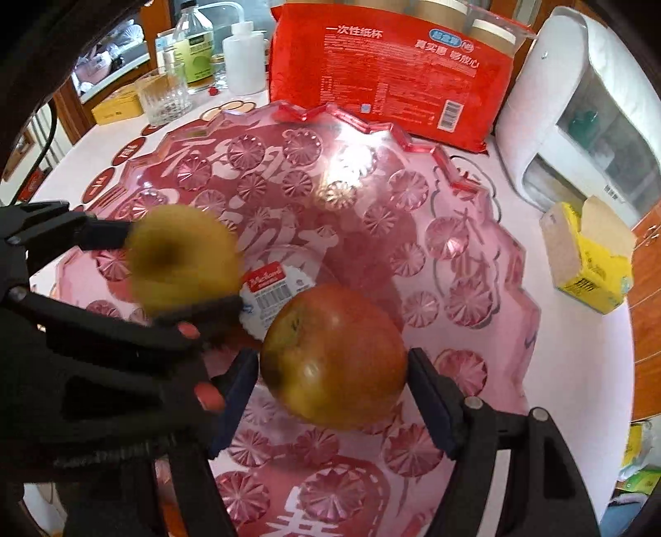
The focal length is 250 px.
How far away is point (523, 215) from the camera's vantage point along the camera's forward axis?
232mm

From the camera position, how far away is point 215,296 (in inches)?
4.22

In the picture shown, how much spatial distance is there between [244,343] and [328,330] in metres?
0.079

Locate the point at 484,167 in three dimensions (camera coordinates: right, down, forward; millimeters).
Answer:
(200, -153, 260)

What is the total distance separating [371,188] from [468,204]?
0.229 feet

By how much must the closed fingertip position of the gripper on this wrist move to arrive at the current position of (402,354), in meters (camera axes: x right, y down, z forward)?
(0.029, -0.007, -0.029)

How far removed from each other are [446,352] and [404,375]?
0.041 m

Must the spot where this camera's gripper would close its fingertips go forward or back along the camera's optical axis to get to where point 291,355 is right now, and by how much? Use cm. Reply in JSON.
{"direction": "back", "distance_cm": 3.6}

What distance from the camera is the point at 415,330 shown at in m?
0.144

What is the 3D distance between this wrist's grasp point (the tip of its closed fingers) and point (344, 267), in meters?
0.068

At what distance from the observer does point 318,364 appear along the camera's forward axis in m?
0.088

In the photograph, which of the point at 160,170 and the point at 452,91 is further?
the point at 452,91

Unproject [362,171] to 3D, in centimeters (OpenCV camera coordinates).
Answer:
(2.3, -8.2, 17.0)

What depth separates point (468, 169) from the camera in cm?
25.1

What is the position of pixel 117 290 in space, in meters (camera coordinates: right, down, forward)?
(-0.136, 0.004, 0.117)

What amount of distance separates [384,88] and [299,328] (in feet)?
0.858

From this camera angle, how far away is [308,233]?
0.186m

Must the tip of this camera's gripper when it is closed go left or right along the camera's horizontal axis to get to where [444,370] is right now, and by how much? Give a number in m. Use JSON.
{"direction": "right", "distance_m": 0.058}

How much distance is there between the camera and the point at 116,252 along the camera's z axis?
0.118m

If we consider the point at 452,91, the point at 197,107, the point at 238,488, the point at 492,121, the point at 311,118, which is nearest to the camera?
the point at 238,488

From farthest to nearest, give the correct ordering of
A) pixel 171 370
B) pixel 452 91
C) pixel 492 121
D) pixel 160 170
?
pixel 492 121
pixel 452 91
pixel 160 170
pixel 171 370

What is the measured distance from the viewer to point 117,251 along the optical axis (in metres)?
0.119

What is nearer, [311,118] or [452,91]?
[311,118]

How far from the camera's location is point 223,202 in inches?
6.83

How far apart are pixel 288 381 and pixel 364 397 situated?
30 mm

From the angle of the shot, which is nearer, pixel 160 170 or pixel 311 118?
pixel 160 170

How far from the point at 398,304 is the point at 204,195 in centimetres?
16.0
